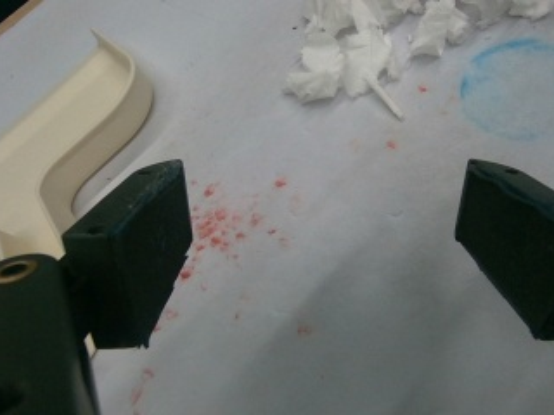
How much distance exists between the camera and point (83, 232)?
0.073 meters

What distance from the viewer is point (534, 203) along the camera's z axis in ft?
0.228

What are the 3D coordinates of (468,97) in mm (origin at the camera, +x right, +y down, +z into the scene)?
(73, -42, 137)

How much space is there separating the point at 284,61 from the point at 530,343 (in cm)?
15.6

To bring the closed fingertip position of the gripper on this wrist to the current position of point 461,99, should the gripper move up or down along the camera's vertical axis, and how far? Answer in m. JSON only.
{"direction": "up", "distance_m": 0.037}

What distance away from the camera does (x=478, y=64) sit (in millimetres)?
143

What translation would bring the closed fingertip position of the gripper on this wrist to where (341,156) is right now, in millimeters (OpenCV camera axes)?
(13, -15, 39)

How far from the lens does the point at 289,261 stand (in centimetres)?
13.2

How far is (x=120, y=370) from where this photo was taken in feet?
0.449

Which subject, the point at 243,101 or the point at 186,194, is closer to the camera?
the point at 186,194

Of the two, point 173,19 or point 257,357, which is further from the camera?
point 173,19

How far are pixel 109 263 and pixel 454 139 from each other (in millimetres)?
117

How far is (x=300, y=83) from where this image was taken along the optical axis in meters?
0.173

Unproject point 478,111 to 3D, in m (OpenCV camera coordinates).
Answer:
(0.074, -0.035, 0.133)

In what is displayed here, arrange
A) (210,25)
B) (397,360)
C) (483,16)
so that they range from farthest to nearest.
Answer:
1. (210,25)
2. (483,16)
3. (397,360)

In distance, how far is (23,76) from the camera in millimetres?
284

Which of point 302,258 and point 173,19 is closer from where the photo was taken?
point 302,258

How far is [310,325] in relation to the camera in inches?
4.68

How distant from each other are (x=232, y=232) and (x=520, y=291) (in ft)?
0.328

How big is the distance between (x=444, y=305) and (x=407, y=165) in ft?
0.169

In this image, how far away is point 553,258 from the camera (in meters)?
0.065

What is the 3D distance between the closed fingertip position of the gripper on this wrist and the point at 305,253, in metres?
0.032

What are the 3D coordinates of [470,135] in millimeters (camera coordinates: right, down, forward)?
(69, -26, 130)

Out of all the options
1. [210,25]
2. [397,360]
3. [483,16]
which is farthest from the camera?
[210,25]

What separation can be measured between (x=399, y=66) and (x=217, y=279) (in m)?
0.115

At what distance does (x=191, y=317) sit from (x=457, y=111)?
12.4cm

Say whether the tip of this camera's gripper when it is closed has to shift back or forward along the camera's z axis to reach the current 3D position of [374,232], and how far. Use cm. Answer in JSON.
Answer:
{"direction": "forward", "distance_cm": 1.9}
